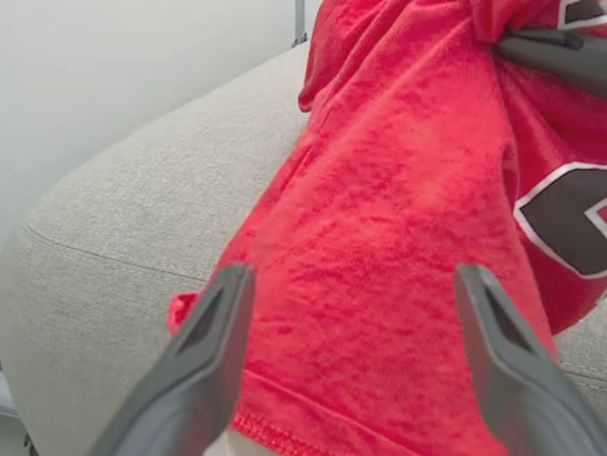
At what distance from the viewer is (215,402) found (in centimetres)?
8.5

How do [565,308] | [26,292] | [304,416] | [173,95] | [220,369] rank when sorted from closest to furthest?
[220,369] → [304,416] → [565,308] → [26,292] → [173,95]

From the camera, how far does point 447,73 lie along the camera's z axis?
17.0 cm

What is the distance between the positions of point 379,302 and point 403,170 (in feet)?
0.14

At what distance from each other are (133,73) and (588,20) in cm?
82.0

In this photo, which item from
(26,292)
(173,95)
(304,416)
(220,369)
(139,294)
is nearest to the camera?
(220,369)

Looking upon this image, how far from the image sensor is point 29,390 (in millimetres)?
415

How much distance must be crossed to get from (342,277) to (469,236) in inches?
1.53

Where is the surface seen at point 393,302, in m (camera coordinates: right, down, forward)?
(0.026, 0.021, 0.151)

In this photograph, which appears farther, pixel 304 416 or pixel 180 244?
pixel 180 244

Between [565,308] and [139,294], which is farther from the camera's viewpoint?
[139,294]

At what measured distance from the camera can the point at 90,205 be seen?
0.39 m

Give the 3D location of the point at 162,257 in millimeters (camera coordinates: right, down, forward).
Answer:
(-87, 18, 344)

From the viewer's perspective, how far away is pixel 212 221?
352 millimetres

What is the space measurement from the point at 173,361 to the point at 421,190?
9.8 cm

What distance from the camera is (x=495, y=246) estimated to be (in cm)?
15.0

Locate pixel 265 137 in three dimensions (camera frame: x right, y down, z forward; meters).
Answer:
(-0.030, -0.073, 0.435)

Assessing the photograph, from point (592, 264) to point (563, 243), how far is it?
0.01 metres

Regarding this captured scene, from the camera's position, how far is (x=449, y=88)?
169 mm

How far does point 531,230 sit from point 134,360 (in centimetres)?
26.5

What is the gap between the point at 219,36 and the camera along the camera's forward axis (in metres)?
1.09

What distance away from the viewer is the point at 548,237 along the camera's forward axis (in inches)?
6.53

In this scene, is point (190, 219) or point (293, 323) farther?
point (190, 219)
